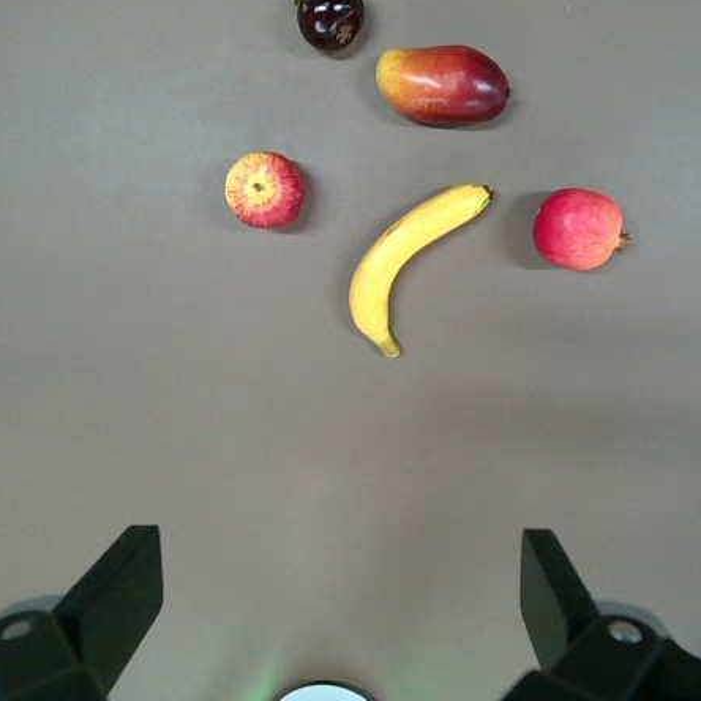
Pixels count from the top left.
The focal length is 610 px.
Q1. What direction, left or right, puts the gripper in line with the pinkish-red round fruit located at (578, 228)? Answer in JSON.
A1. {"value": "right"}

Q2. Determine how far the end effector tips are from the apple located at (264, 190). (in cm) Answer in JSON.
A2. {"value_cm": 44.4}

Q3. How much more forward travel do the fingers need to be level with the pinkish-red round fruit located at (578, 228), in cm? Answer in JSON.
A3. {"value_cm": 38.8}

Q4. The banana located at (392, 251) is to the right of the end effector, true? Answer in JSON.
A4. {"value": true}

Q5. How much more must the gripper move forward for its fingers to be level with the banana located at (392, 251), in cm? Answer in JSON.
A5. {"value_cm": 43.0}

